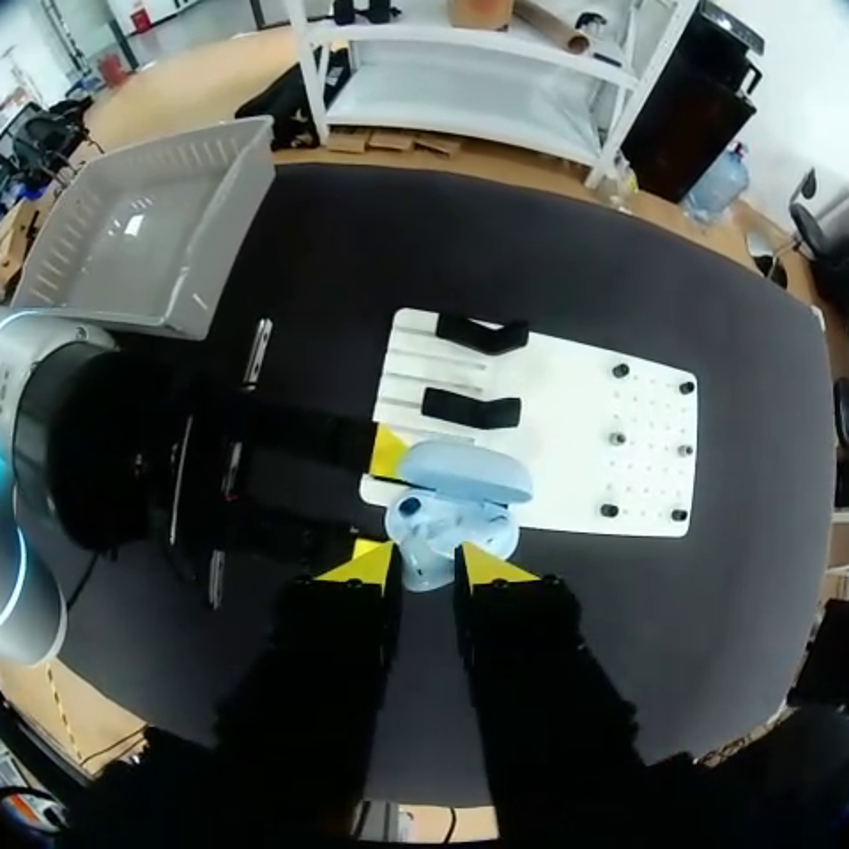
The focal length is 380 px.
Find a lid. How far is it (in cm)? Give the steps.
Location: (471, 473)
Edges: (401, 459), (531, 485)
Span in the image = sqrt((531 - 401)^2 + (485 - 459)^2) = 133 px
Physical span: about 4.6 cm
Distance = focal length * physical span / span in the image = 380 * 4.6 / 133 = 13.1 cm
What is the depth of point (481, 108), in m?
1.132
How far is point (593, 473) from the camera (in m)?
0.287
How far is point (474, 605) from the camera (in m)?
0.087
